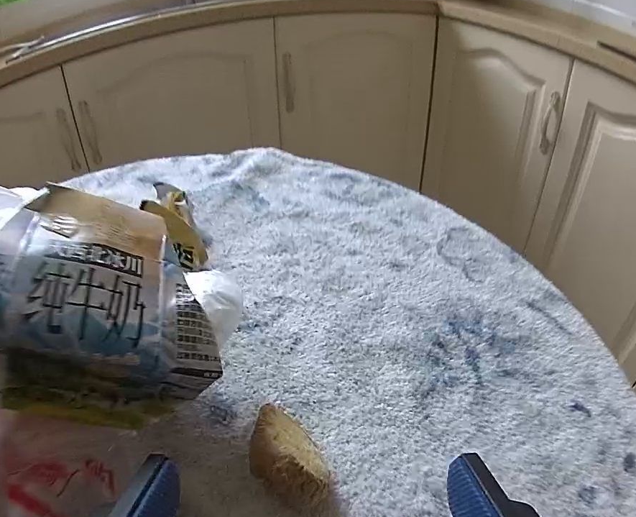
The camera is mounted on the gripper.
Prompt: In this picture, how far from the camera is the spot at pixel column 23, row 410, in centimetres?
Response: About 10.6 cm.

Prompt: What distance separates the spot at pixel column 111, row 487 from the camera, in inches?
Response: About 4.6 in.

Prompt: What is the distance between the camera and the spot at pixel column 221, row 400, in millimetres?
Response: About 172 mm.

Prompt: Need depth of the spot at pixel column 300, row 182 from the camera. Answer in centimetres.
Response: About 31.3 cm.

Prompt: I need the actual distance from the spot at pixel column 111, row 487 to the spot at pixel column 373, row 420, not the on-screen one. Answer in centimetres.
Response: About 10.0 cm.

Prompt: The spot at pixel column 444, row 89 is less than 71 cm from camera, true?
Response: No.

